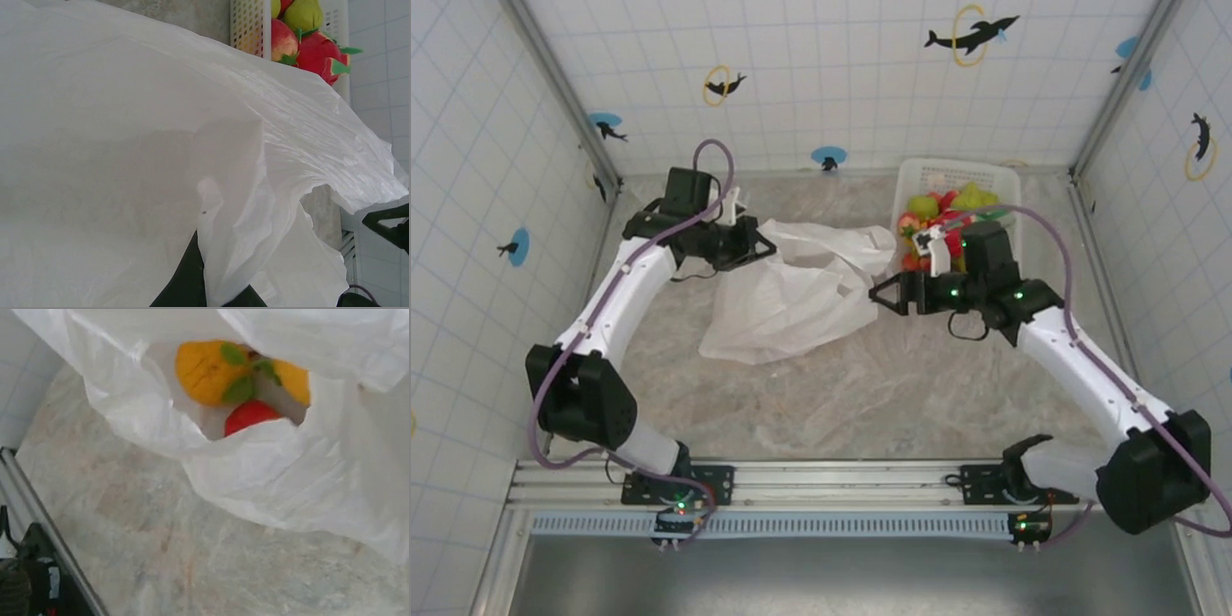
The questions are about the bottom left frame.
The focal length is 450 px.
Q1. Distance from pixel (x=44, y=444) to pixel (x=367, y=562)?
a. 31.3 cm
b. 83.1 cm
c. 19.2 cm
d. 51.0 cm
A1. d. 51.0 cm

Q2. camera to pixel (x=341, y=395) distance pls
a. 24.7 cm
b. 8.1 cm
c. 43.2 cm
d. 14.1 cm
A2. d. 14.1 cm

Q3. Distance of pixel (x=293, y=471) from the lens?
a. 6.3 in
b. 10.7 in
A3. a. 6.3 in

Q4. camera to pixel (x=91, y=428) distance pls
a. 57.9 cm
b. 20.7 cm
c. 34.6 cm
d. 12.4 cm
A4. a. 57.9 cm

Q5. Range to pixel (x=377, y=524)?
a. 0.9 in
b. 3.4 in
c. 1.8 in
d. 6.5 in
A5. d. 6.5 in

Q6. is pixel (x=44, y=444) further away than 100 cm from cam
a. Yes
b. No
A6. b. No

